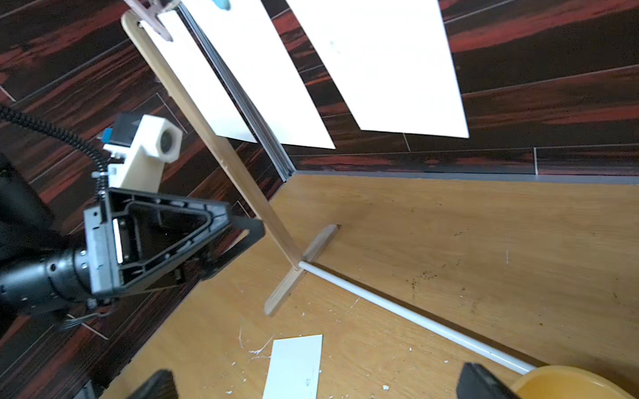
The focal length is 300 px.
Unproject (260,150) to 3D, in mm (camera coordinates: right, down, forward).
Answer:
(-193, -149, 975)

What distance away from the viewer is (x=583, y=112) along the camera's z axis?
439 millimetres

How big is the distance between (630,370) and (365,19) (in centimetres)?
39.4

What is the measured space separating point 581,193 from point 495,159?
0.464 ft

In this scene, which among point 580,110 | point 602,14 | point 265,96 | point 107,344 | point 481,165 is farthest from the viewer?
point 107,344

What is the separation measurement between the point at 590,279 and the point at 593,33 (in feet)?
0.919

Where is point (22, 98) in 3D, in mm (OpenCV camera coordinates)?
(-581, -183, 575)

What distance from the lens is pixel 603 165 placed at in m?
0.470

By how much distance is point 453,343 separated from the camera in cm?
38.1

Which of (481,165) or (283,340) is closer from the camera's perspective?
(283,340)

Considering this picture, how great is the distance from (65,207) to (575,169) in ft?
3.214

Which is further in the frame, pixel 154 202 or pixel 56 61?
pixel 56 61

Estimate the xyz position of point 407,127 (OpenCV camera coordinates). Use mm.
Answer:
(63, -48, 217)

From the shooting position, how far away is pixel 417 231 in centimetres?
54.8

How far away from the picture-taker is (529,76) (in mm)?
448

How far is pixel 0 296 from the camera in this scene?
21.3 cm

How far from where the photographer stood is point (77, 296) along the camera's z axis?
0.222 m

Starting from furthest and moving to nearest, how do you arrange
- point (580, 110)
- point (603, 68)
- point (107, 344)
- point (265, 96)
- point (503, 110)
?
point (107, 344) > point (503, 110) > point (580, 110) > point (603, 68) > point (265, 96)

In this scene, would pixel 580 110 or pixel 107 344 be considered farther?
pixel 107 344

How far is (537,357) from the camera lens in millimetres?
331

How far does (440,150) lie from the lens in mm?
626

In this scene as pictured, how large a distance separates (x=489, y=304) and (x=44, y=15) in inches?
36.41

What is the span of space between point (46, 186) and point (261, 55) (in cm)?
63.9
